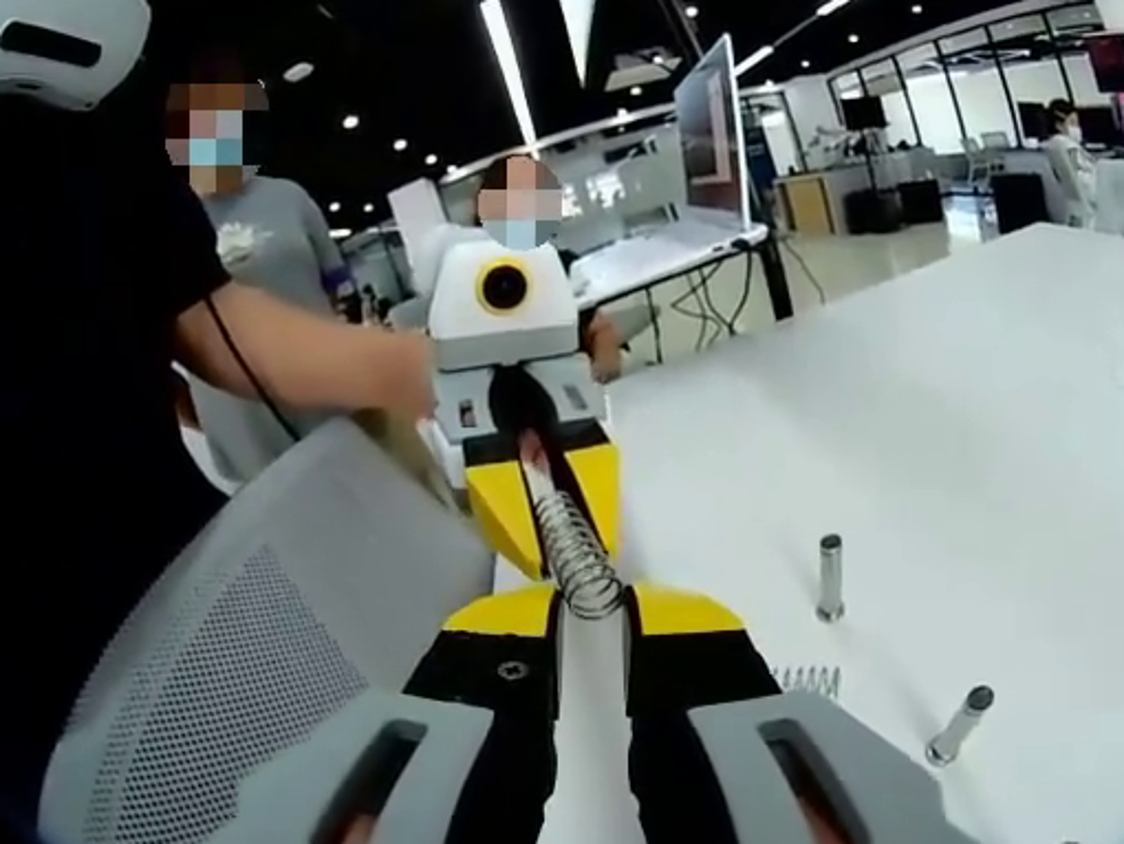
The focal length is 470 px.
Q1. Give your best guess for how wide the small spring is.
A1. 1.7cm

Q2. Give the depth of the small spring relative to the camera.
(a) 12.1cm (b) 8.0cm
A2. (a) 12.1cm

